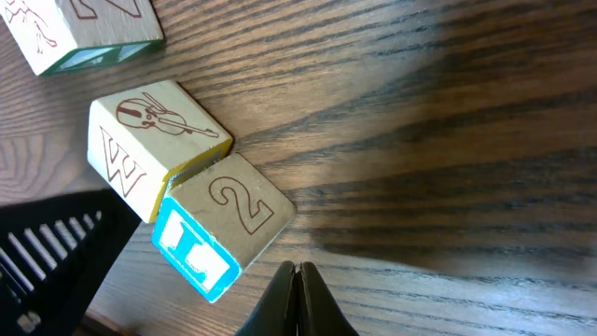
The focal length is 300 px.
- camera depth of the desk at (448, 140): 7 cm
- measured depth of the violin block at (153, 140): 9 cm
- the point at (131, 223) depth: 14 cm
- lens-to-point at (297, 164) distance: 10 cm
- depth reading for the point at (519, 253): 7 cm
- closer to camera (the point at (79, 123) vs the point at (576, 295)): The point at (576, 295)
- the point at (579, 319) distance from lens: 7 cm
